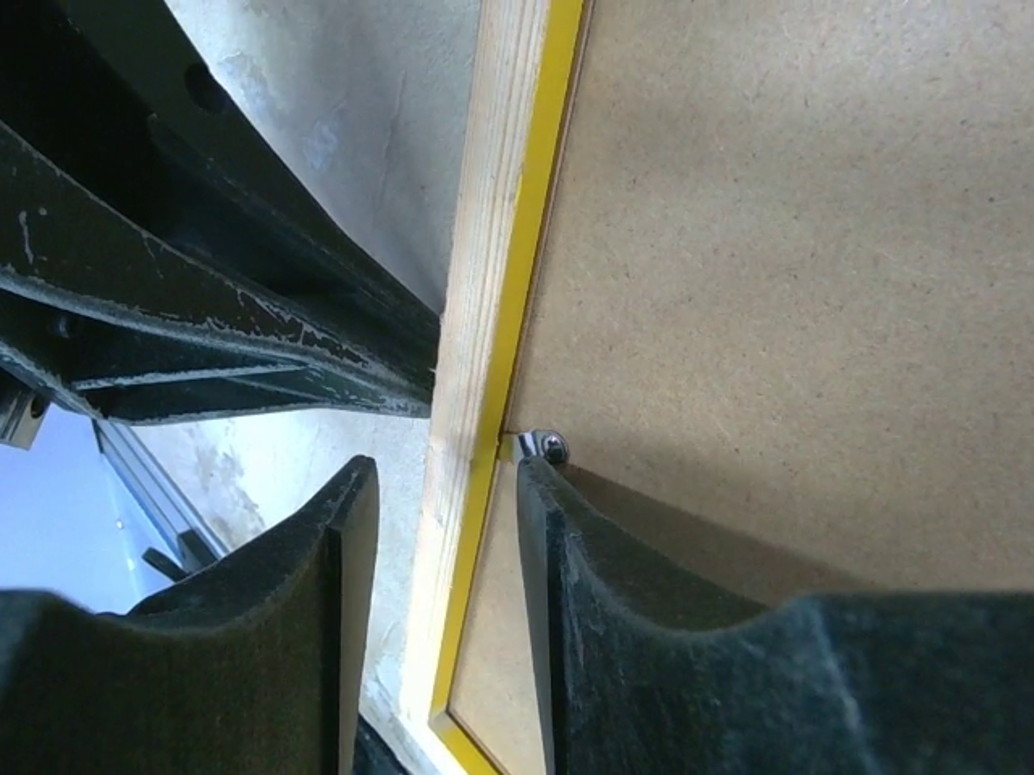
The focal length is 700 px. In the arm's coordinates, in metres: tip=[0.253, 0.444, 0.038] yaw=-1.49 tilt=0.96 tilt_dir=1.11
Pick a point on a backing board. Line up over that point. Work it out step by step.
Backing board: pixel (855, 242)
Spot straight below the gripper: (488, 453)
Offset right in the image ≈ 0.062 m
Offset up in the image ≈ 0.058 m
Image right, in the arm's axes = (cos(yaw), sin(yaw)) = (cos(-1.49), sin(-1.49)) = (0.081, -0.997)
Image up, in the arm's axes = (-sin(yaw), cos(yaw)) = (0.997, 0.081)
Move = offset right · image right + offset up · image up = 0.062 · (0.081, -0.997) + 0.058 · (0.997, 0.081) = (0.063, -0.057) m
New position = tip + move = (0.253, 0.444) + (0.063, -0.057) = (0.316, 0.387) m
Length of the move = √(0.063² + (-0.057)²) = 0.085 m
Lined up before the move (within 0.02 m)? 0.085 ≥ 0.02, so no
